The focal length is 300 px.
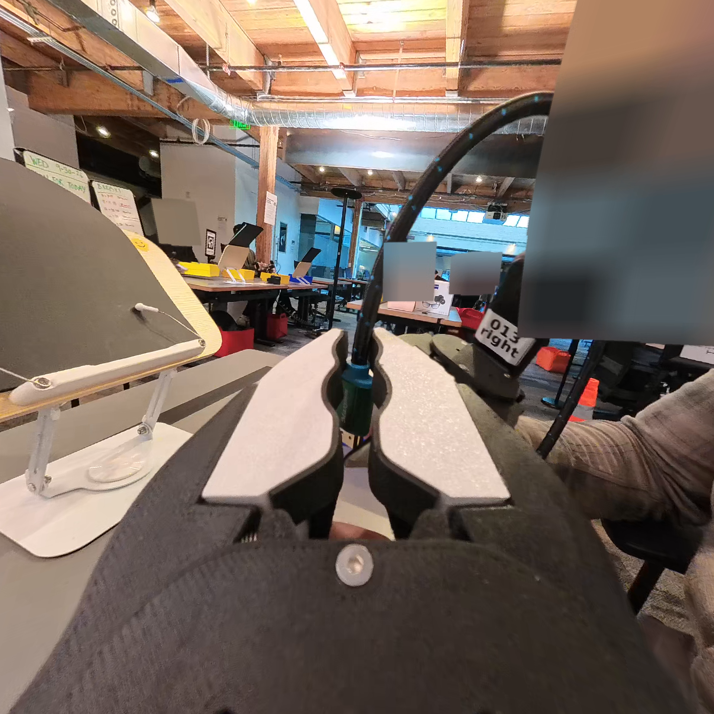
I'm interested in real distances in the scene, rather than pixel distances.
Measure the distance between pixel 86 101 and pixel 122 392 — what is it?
22.769ft

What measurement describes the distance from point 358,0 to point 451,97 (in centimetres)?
129.7

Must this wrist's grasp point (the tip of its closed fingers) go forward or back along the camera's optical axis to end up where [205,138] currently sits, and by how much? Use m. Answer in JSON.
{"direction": "forward", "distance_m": 4.594}

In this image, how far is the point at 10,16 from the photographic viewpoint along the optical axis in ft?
9.458

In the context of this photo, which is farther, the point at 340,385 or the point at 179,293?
the point at 179,293

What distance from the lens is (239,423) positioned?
8.0cm

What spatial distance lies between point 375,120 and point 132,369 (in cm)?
424.3

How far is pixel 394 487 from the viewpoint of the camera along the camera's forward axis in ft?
0.226

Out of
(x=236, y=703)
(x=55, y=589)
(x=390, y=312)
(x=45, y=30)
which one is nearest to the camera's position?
(x=236, y=703)

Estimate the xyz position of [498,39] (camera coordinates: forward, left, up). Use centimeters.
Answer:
(307.7, -145.3, 325.6)

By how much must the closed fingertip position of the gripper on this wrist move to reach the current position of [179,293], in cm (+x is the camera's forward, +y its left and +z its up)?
(34.4, 28.9, 9.2)

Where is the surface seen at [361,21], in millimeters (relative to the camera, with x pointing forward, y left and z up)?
(3133, -49, 3506)

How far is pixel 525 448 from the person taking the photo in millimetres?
73

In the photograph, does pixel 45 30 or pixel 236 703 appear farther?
pixel 45 30

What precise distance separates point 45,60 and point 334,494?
7389 millimetres

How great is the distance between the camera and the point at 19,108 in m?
4.904

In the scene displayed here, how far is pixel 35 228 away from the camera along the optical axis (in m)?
0.366

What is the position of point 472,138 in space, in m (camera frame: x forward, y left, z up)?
(0.094, -0.036, 0.069)

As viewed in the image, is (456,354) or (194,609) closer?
(194,609)

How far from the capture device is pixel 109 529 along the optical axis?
33.2 centimetres

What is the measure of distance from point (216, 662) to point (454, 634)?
3.2 centimetres

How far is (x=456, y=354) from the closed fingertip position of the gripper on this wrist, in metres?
0.103

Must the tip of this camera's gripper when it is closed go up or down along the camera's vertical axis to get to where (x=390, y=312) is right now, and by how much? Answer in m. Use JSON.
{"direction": "up", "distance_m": 0.270}

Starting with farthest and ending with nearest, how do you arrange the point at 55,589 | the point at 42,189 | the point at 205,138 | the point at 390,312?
the point at 205,138, the point at 390,312, the point at 42,189, the point at 55,589

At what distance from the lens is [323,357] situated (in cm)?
10.6

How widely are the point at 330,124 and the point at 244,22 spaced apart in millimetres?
1324

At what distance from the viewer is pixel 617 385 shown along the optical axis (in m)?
2.291
